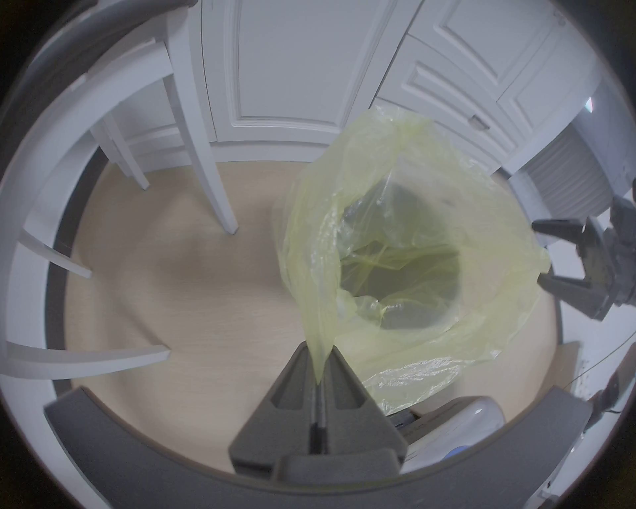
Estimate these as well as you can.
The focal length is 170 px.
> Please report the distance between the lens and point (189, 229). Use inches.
14.9 in
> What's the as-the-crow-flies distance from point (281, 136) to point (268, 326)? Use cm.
49.6 cm
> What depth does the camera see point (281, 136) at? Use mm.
423 mm
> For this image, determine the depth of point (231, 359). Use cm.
30.3 cm
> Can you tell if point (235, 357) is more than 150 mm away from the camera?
yes
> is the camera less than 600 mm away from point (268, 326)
yes
